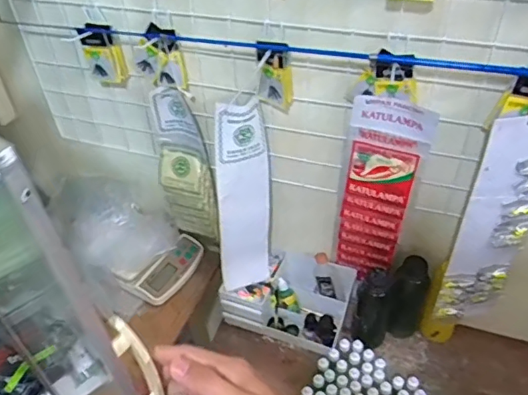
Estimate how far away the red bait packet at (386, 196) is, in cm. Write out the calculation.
Edges: (396, 97), (365, 275)
Actual size ≈ 29.1 cm
Apparent size = sqrt((396 - 365)^2 + (275 - 97)^2) = 181 px
Focal length ≈ 530 px
Distance from the camera = focal length * actual size / apparent size = 530 * 29.1 / 181 = 85.2 cm
